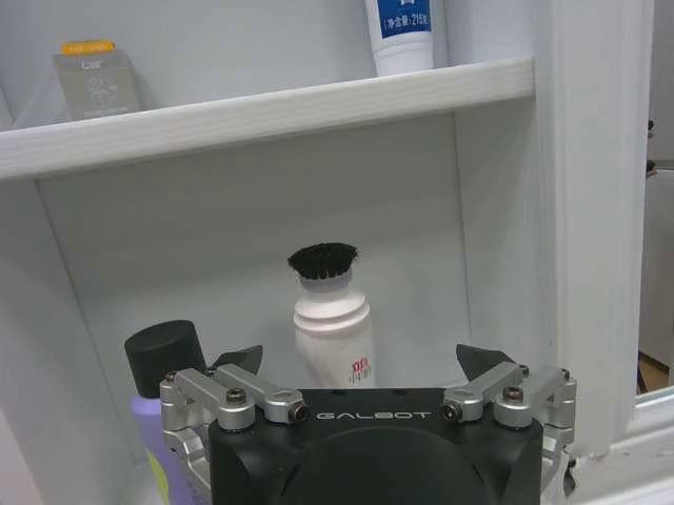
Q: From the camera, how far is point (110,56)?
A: In this image, the depth of point (110,56) is roughly 21.4 cm.
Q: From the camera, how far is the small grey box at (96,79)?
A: In this image, the depth of the small grey box at (96,79) is roughly 21.3 cm.
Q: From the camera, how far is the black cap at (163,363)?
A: In this image, the depth of the black cap at (163,363) is roughly 20.0 cm.
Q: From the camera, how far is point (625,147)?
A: In this image, the depth of point (625,147) is roughly 18.6 cm.
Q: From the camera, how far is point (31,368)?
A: In this image, the depth of point (31,368) is roughly 20.8 cm.
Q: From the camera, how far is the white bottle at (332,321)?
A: In this image, the depth of the white bottle at (332,321) is roughly 20.7 cm.
